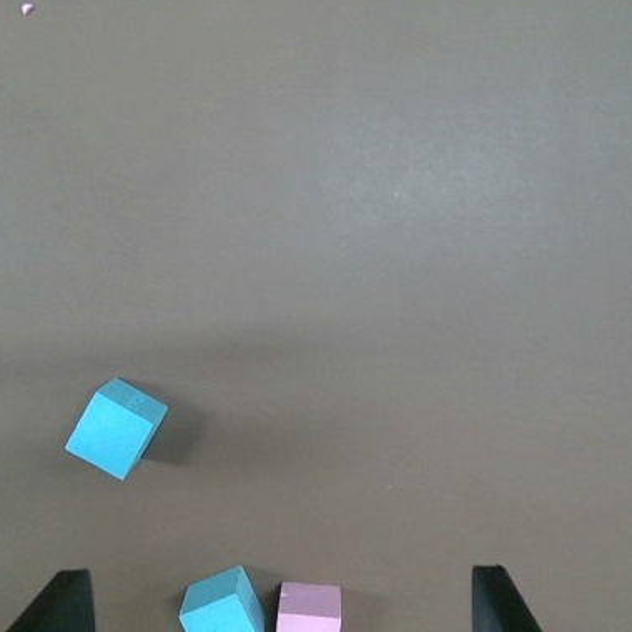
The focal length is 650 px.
1. Test item: indicate whether the light-blue cube at (117, 426) is located left or right of the gripper.
Left
2. remaining TCP advance to the light-blue cube at (117, 426)?
0.398 m
